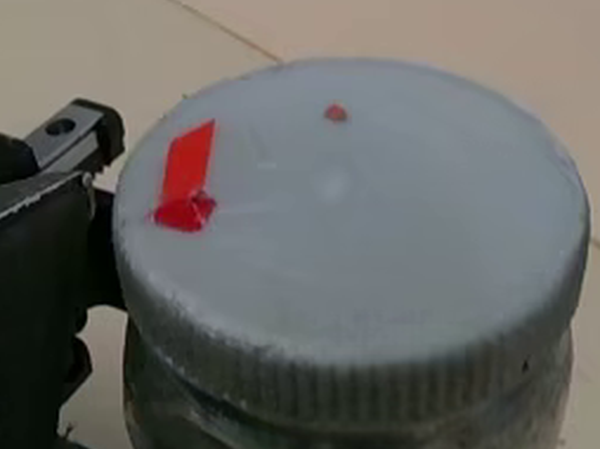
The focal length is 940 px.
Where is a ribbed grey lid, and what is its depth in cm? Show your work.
Location: (379, 258)
Edges: (116, 242), (587, 242)
Size in the image = 587 − 116 = 471 px
True size ≈ 4.9 cm
Distance from the camera = focal length × true size / size in the image = 940 × 4.9 / 471 = 9.8 cm
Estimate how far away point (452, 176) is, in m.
0.102
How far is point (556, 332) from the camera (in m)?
0.096
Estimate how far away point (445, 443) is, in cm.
9.5
